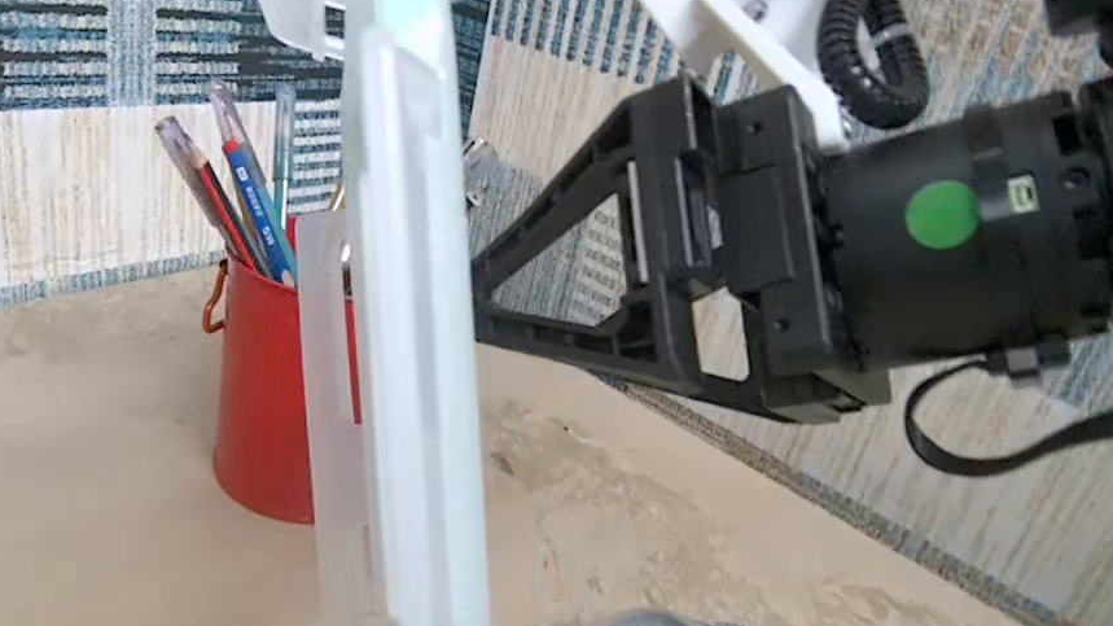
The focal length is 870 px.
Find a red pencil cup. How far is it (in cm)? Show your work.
Location: (262, 430)
Edges: (247, 270), (264, 515)
Span in the image = √((264 − 247)² + (515 − 270)²) = 246 px
Physical span ≈ 11.1 cm
Depth = focal length × physical span / span in the image = 870 × 11.1 / 246 = 39.3 cm
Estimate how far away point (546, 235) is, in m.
0.237
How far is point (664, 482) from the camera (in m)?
0.514
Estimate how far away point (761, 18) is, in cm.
25.5
